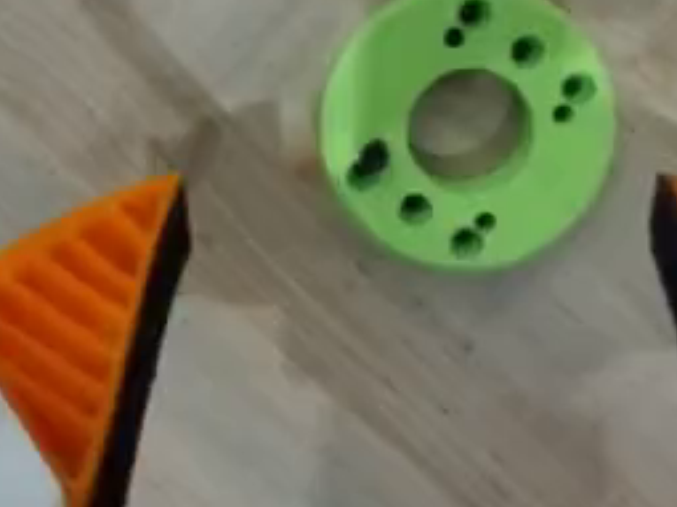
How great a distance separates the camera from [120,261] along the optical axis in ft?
0.609

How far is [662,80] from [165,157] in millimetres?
158

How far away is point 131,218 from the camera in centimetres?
19.1

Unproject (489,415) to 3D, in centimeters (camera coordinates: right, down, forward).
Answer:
(5.2, 5.5, 33.2)

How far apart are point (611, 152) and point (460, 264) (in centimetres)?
6.3

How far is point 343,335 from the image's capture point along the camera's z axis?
32.3 centimetres

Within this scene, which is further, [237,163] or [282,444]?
[282,444]

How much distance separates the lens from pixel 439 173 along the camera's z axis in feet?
0.995

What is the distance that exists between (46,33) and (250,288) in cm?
10.0

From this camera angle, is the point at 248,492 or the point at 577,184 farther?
the point at 248,492

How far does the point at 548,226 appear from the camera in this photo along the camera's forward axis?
0.955 feet

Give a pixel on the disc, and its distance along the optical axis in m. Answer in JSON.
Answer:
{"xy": [468, 126], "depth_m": 0.301}

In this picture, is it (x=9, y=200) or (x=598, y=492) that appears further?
(x=598, y=492)

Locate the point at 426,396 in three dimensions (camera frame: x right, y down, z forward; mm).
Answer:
(30, 48, 330)

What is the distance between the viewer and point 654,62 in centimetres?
29.8

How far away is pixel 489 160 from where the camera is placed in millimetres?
303

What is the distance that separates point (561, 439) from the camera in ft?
1.101

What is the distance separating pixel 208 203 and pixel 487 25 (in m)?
0.104
